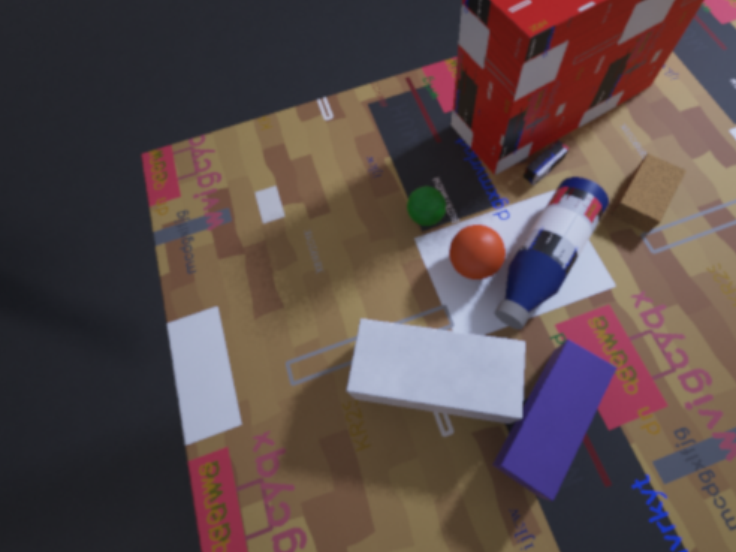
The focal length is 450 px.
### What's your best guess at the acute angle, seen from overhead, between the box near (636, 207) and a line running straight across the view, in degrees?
55°

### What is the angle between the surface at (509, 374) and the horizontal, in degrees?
0°

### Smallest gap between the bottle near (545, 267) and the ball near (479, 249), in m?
0.006m

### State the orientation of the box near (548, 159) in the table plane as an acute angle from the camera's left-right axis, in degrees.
42°

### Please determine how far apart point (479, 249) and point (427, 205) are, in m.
0.077m

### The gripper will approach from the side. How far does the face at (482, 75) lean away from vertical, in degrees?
0°

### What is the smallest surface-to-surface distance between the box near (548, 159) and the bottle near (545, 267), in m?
0.024m

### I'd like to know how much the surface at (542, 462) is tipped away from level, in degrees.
0°

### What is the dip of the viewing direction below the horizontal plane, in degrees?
67°

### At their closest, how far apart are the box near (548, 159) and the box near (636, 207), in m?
0.075m

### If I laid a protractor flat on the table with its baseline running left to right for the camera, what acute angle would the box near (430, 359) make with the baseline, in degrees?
10°

